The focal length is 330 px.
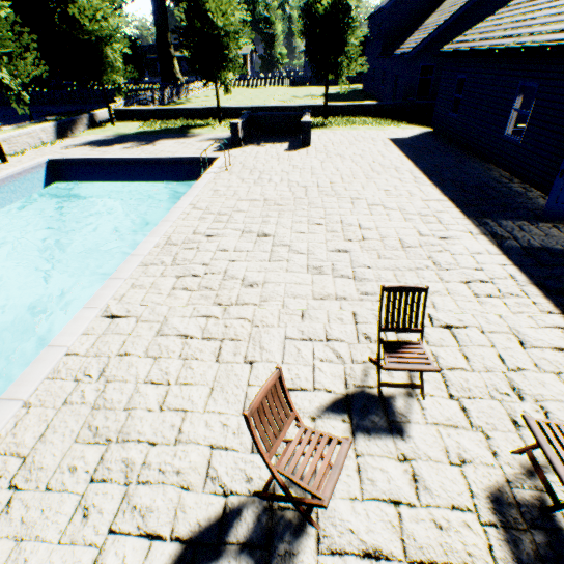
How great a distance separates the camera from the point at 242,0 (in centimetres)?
1719

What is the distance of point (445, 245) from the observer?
678 cm

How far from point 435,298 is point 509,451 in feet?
8.06

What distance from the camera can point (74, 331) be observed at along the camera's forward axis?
15.9 feet

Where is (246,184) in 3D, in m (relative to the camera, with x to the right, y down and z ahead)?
(-1.14, -3.14, 10.36)

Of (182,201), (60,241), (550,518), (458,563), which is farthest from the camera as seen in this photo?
(60,241)

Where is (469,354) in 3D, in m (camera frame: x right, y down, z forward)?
(2.43, 0.92, 4.39)

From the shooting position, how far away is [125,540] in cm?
284

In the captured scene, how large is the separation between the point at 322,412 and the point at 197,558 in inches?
66.3

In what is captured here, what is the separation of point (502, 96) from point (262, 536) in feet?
44.9

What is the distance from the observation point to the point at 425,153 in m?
12.9

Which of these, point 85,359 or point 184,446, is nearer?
point 184,446

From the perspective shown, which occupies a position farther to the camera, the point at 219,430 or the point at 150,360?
the point at 150,360

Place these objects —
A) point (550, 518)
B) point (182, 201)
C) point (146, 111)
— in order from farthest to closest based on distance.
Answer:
point (146, 111), point (182, 201), point (550, 518)

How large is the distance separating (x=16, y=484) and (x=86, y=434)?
0.64 m

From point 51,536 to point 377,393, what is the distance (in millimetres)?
3313

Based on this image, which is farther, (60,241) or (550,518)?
(60,241)

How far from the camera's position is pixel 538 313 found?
4994 millimetres

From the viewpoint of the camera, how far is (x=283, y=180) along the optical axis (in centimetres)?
1053

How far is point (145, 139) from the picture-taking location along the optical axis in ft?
55.0

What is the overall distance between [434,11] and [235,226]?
91.3ft

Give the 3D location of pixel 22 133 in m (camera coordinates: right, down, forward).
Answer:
(-12.16, -7.00, 15.06)

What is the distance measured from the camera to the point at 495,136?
36.8 ft
